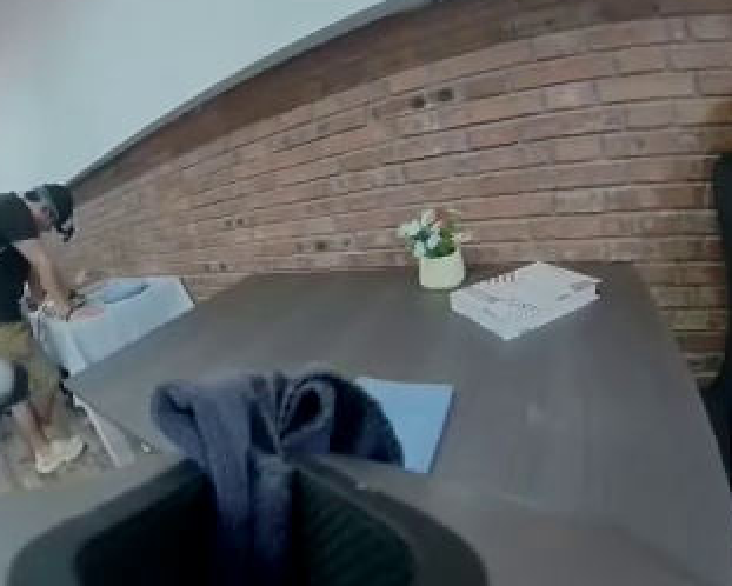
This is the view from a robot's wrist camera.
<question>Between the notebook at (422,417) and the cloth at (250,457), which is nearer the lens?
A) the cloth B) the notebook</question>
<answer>A)</answer>
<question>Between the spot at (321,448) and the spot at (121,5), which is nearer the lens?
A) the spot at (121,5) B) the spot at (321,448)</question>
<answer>B)</answer>
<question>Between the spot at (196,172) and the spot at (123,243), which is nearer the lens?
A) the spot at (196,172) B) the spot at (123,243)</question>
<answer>A)</answer>
